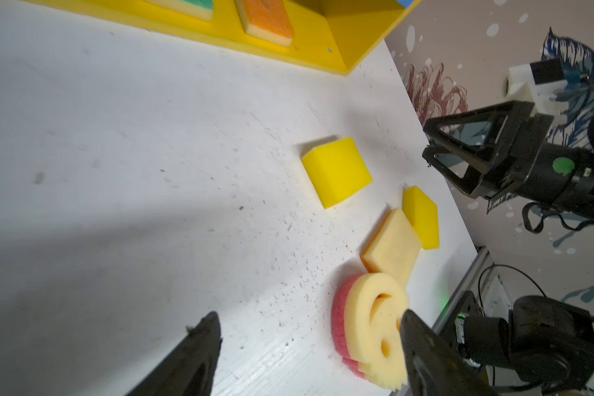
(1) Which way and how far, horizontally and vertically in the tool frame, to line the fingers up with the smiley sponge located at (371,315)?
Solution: The in-plane displacement from the gripper axis to the smiley sponge located at (371,315) amounts to 6.6 cm to the right and 12.2 cm down.
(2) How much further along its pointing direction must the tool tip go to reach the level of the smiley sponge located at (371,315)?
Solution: The forward distance from the fingertips along the tool axis to the smiley sponge located at (371,315) is 9.1 cm.
